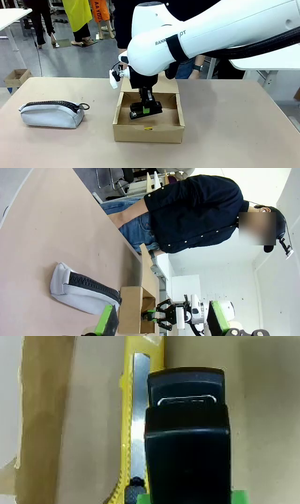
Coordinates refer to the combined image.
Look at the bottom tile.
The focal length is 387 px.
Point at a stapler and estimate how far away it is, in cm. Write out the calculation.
Pixel: (187, 495)
Edge pixels: (151, 498), (230, 495)
Span in the image = √((230 - 151)² + (498 - 495)²) = 79 px
Actual span ≈ 2.5 cm
Depth = focal length · actual span / span in the image = 387 · 2.5 / 79 = 12.2 cm
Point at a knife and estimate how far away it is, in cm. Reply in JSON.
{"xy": [133, 423], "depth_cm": 23.6}
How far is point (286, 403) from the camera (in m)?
0.23
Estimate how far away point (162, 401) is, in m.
0.13
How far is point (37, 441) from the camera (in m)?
0.19
